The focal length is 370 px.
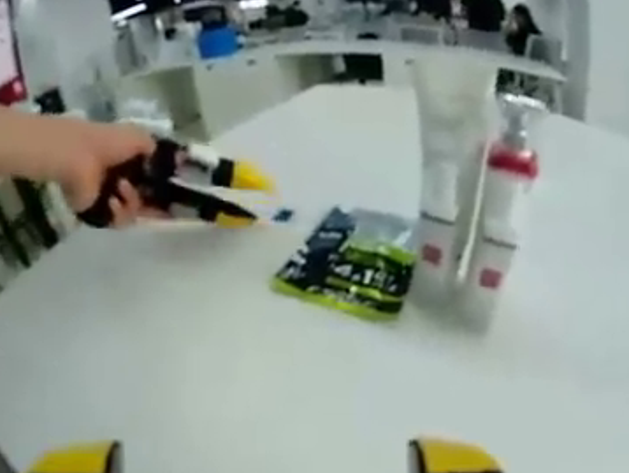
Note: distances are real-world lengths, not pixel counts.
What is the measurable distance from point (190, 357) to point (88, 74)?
4.357m

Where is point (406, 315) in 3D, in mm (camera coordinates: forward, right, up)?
(282, 74, -61)

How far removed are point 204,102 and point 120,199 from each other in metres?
2.830

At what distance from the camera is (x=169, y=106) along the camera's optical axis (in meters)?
3.394

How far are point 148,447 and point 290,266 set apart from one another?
0.653 ft

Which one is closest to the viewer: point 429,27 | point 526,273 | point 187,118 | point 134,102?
point 526,273

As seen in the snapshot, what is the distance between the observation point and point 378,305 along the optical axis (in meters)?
0.288

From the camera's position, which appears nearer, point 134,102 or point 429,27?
point 134,102

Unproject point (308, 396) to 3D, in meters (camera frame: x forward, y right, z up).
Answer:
(0.226, -0.002, -0.105)

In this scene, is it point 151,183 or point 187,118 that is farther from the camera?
point 187,118

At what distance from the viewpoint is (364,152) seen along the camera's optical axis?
1.891 feet

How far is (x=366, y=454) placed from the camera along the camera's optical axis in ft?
0.619

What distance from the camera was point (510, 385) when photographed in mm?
217

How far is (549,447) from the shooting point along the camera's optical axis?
0.173 m

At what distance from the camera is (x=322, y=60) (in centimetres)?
297.6

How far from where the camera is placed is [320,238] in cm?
37.1

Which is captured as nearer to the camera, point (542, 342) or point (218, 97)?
point (542, 342)

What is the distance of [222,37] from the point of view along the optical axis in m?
2.691

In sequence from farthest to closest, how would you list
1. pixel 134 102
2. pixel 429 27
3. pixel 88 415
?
pixel 429 27
pixel 134 102
pixel 88 415

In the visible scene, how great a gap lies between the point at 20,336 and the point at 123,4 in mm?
5655

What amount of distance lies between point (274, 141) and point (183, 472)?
577 millimetres

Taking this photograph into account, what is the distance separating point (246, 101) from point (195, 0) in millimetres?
3438

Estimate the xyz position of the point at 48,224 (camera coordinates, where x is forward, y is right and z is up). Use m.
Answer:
(0.630, -0.555, 0.043)
